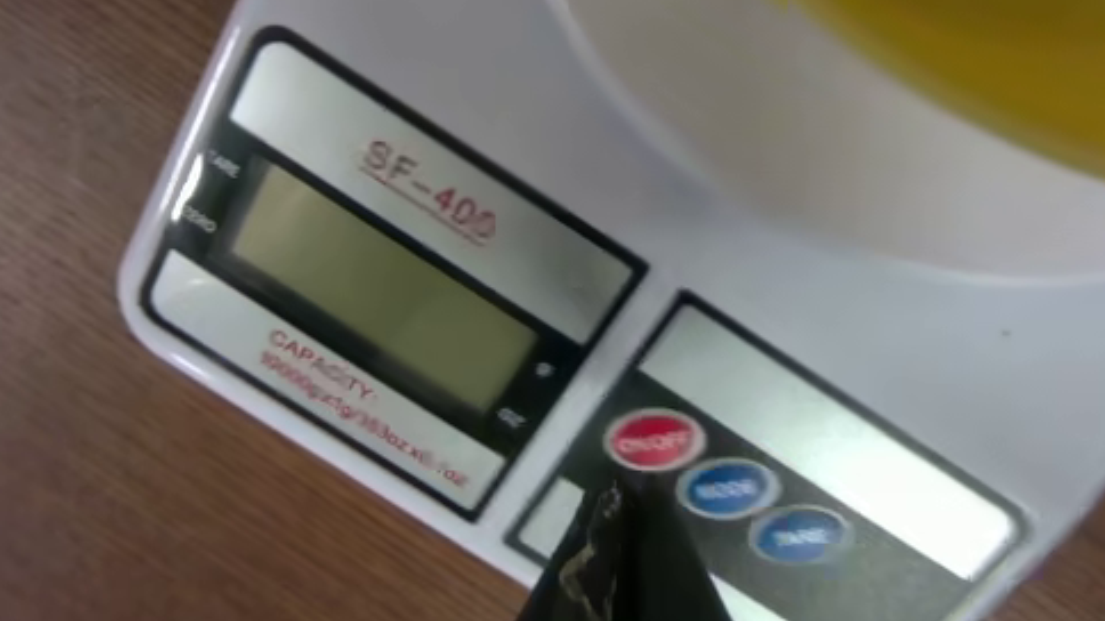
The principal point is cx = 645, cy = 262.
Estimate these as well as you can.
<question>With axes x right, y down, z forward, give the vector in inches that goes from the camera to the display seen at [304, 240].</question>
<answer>-2.1, -0.1, 4.7</answer>
